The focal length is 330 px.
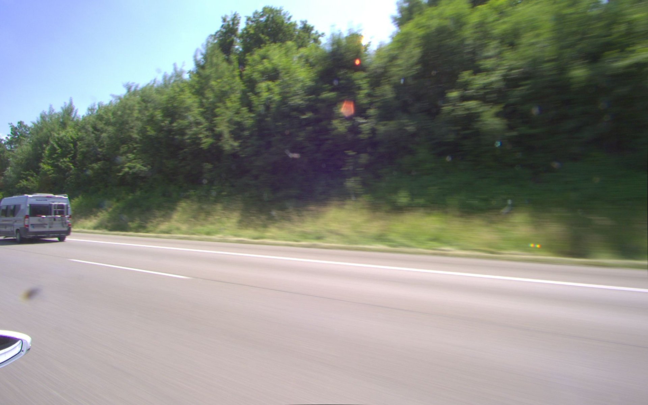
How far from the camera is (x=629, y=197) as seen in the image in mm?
13143

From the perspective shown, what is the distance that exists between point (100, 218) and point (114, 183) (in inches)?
391

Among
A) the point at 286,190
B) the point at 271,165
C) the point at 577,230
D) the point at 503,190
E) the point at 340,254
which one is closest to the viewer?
the point at 340,254

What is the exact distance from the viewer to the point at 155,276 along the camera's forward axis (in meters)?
7.85

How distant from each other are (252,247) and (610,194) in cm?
1526

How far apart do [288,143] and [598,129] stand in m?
17.5

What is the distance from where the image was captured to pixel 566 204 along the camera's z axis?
14.3m

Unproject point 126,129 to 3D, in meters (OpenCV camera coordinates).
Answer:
(-23.59, -9.05, 39.42)

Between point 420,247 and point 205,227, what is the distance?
49.0 feet

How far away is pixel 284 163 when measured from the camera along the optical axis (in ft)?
83.2

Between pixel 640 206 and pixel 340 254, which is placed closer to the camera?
pixel 340 254

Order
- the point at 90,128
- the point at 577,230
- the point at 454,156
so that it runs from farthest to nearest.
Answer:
the point at 90,128, the point at 454,156, the point at 577,230

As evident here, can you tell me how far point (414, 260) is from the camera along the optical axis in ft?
35.1

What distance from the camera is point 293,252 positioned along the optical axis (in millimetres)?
12696

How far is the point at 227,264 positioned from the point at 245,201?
15948 mm

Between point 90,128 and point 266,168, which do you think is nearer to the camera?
point 266,168

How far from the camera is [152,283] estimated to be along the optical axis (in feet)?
23.0

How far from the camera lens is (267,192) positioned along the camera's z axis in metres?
23.9

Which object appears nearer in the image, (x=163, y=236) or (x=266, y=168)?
(x=163, y=236)

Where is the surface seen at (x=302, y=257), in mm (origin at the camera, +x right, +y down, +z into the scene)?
(-749, 1592, 11272)

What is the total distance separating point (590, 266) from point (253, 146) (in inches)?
871

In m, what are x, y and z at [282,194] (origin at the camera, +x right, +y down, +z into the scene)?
(-3.02, -0.94, 23.88)

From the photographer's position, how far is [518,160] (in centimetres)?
1751
